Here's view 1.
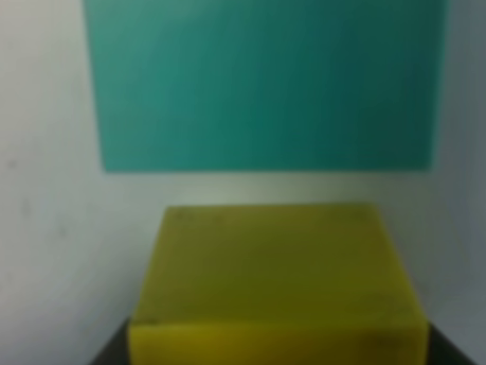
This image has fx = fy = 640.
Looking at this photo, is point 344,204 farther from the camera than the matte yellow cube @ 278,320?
Yes.
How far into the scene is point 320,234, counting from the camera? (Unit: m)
Looking through the camera, point 320,234 is about 0.114m away.
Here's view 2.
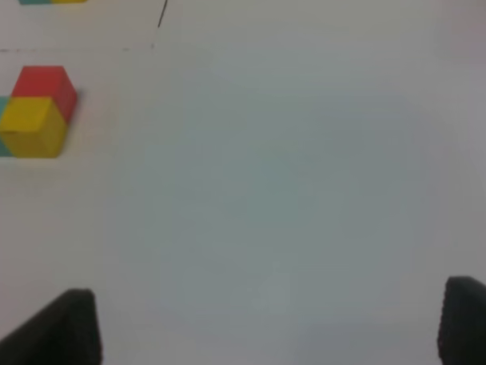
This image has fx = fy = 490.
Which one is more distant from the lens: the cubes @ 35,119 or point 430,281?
Of the cubes @ 35,119 and point 430,281, the more distant from the viewpoint is the cubes @ 35,119.
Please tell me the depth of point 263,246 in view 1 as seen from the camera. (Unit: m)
Relative to the camera, point 263,246 in view 1 sits at a depth of 0.110m.
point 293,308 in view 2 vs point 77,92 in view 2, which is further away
Looking at point 293,308 in view 2 and point 77,92 in view 2, the one further back is point 77,92 in view 2.
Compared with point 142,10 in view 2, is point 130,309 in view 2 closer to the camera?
Yes.
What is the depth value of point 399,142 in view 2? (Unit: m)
Point 399,142 in view 2 appears at a camera distance of 0.438m.
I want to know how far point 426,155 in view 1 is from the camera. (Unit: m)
The camera is separated from point 426,155 in view 1 by 0.116m.
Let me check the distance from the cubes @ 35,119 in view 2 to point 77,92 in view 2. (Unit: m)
In the real scene, the cubes @ 35,119 in view 2 and point 77,92 in view 2 are separated by 0.078m, point to point.
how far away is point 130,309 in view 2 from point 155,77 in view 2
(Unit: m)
Between point 155,77 in view 2 and point 130,309 in view 2, the distance is 0.250m.
